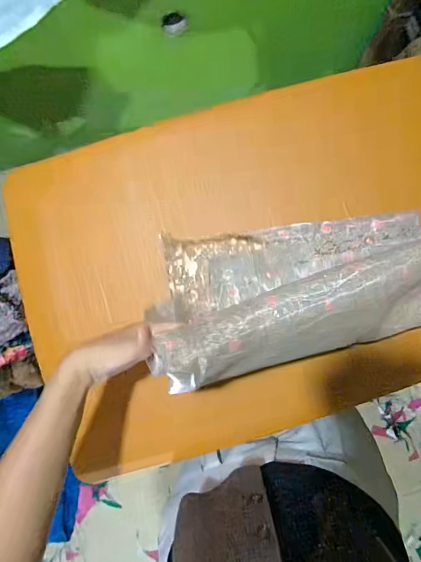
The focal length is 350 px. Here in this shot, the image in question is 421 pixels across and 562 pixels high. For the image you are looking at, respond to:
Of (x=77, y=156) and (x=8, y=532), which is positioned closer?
(x=8, y=532)

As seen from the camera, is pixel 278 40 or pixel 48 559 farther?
pixel 48 559

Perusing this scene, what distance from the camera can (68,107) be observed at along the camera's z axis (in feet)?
3.827

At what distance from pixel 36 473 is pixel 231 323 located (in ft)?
0.714

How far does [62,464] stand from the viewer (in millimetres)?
358

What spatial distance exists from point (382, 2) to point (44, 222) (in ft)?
2.986

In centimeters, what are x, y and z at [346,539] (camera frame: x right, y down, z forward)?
(14.9, 27.8, 36.7)

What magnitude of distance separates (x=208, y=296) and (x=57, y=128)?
3.293 feet

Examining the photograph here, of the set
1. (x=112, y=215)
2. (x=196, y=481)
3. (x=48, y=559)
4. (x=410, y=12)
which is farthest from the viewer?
(x=48, y=559)

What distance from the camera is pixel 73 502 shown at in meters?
1.217

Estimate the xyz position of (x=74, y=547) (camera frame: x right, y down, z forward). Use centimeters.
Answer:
(-42.4, 85.6, 121.4)

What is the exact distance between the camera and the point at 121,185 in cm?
52.8

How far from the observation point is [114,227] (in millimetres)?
541

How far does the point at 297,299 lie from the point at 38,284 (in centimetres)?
39.2

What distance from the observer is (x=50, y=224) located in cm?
53.7

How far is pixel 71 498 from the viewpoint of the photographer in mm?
1215

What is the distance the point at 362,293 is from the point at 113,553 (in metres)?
1.284

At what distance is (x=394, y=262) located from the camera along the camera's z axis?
36.4cm

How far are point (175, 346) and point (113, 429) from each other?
26.5 centimetres

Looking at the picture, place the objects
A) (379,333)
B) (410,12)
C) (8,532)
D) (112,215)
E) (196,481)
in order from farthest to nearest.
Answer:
(410,12) → (112,215) → (196,481) → (379,333) → (8,532)

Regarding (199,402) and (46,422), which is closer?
(46,422)

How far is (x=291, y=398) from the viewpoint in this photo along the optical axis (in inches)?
20.27

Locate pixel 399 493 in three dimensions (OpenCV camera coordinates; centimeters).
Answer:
(64.5, 71.6, 112.6)
